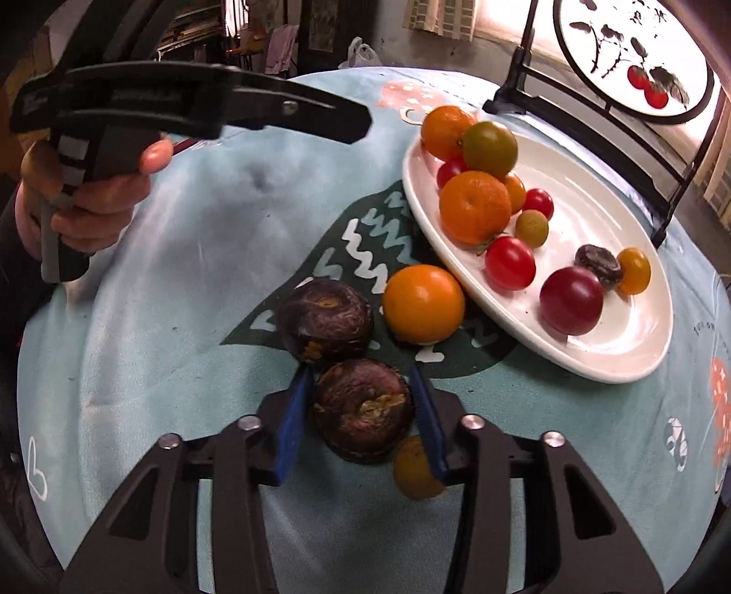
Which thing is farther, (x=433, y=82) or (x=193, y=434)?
(x=433, y=82)

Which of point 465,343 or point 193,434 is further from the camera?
point 465,343

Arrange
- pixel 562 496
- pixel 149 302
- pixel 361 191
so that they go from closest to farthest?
1. pixel 562 496
2. pixel 149 302
3. pixel 361 191

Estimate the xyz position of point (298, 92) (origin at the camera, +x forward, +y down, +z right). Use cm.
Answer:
(7.8, -7.2, -2.2)

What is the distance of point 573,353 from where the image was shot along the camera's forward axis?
124 millimetres

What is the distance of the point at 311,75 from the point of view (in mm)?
376

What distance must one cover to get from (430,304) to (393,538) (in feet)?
0.342

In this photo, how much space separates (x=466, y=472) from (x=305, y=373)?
0.236ft

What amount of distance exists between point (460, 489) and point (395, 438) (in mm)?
43

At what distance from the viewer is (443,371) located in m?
0.132

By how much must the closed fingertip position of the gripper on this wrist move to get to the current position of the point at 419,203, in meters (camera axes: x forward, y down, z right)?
(0.014, -0.088, 0.030)

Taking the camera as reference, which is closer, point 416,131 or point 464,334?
point 464,334

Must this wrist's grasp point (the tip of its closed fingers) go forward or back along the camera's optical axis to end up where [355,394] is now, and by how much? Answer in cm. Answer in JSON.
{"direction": "back", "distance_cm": 2.8}

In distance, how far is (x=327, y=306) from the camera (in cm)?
11.3

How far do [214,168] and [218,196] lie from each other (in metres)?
0.055

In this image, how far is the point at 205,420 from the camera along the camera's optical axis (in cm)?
10.8

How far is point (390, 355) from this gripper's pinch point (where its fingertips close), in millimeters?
17

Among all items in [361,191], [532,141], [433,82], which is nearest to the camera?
[361,191]

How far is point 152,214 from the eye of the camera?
18.4 centimetres

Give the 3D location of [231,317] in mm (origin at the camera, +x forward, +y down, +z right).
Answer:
(139, 10, -70)

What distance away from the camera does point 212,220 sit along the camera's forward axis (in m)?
0.182

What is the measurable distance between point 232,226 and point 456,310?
0.155 metres

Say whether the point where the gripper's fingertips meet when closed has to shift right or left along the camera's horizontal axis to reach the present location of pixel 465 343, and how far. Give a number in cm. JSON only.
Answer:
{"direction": "right", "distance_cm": 5.3}

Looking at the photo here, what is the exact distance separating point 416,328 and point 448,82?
588 mm

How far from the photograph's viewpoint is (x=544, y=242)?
16.1cm

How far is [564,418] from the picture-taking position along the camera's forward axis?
4.42 inches

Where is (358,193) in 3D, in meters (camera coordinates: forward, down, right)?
(0.202, -0.079, -0.002)
